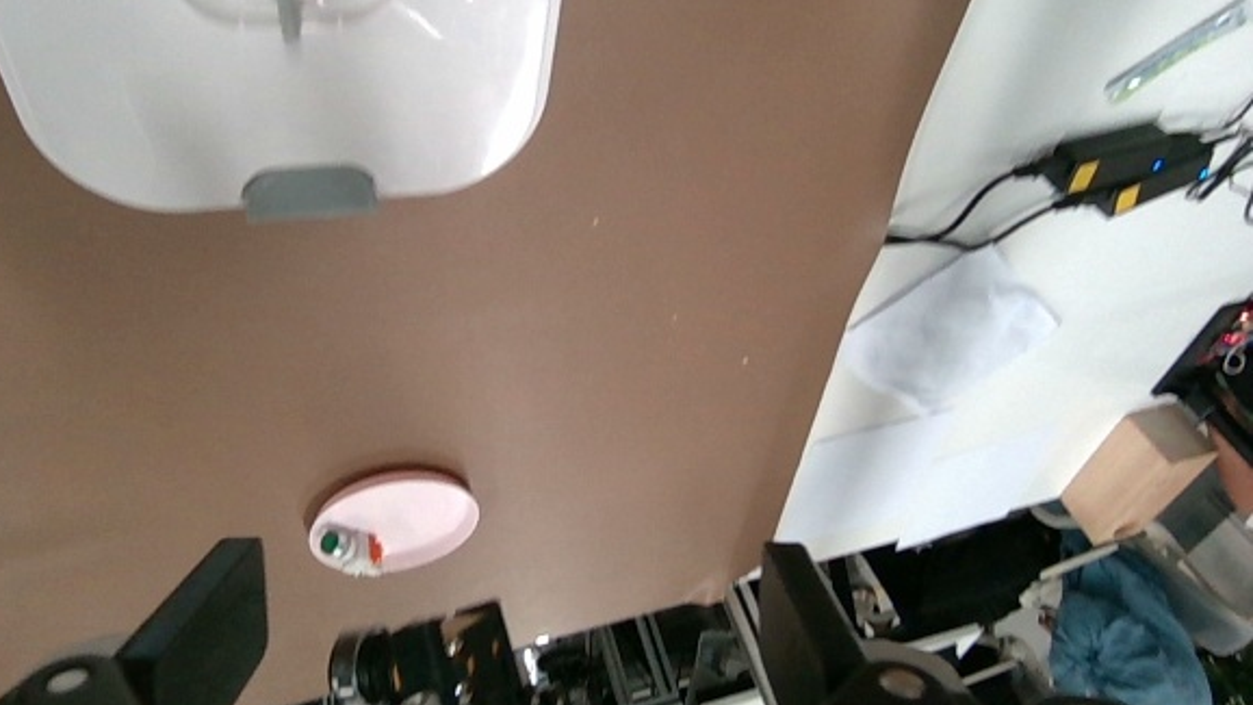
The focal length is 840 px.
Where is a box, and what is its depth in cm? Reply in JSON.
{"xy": [1154, 454], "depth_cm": 124.6}
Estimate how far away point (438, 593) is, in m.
1.076
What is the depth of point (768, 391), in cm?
94.1
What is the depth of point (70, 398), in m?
0.680
